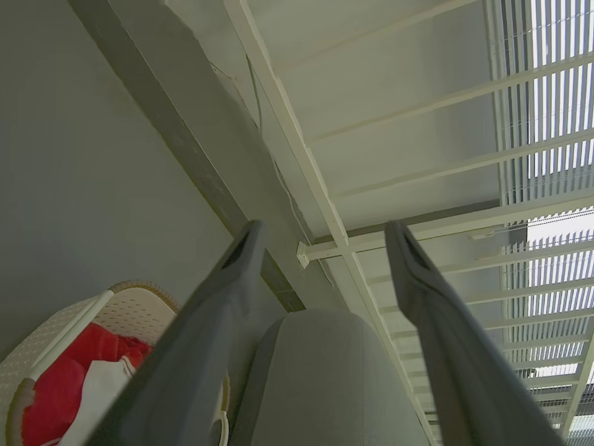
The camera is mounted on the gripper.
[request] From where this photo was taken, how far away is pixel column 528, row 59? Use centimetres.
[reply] 65.5 cm
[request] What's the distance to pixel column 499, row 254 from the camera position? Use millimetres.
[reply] 997 mm
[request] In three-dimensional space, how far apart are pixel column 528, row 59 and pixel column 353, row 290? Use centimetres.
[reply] 103.2 cm
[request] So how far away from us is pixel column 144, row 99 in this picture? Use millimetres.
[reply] 620 mm
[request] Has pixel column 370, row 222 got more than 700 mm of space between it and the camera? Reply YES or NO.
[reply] YES
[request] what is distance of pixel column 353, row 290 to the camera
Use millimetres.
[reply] 1363 mm
